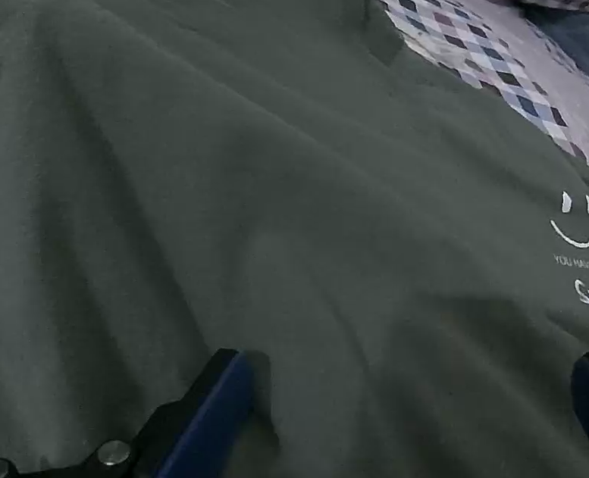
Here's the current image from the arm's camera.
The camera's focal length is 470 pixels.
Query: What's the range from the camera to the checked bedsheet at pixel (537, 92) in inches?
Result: around 16.9in
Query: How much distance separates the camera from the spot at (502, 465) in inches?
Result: around 4.6in
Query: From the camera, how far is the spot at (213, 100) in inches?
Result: around 5.5in
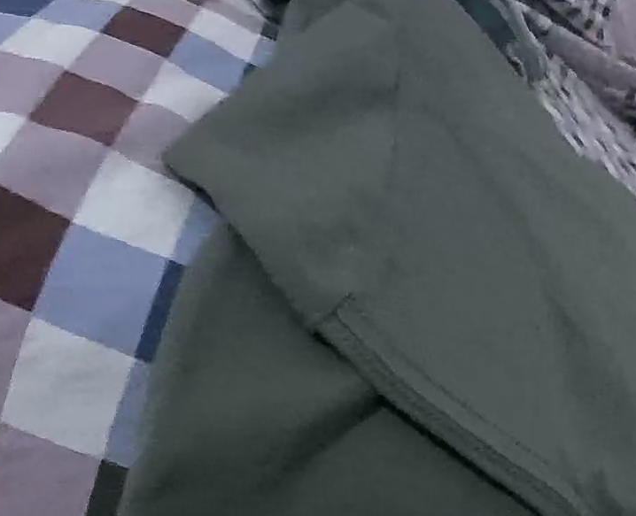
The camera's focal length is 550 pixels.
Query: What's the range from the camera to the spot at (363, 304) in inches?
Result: around 5.0in
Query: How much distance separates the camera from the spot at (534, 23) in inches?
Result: around 33.4in
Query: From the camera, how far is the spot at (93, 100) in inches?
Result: around 5.4in
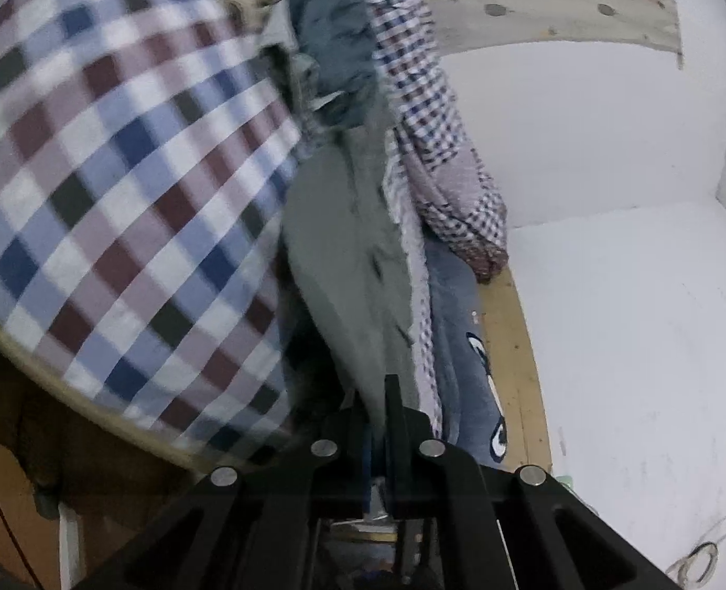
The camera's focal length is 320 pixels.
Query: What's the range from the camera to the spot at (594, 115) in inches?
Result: around 44.9in
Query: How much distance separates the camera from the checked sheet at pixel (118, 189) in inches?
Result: around 5.3in
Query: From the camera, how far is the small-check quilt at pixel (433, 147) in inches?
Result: around 37.7in
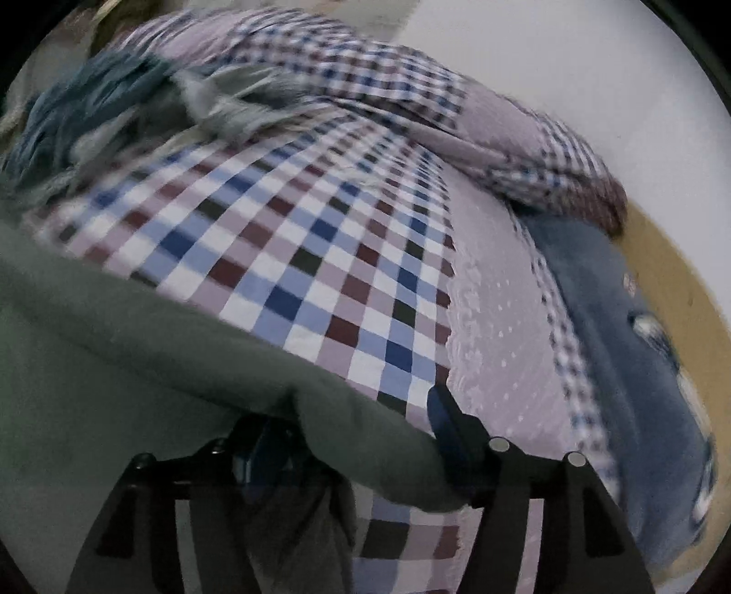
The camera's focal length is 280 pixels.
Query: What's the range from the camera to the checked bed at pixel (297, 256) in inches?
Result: around 8.8in
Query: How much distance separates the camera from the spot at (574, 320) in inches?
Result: around 17.9in
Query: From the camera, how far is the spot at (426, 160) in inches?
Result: around 22.6in
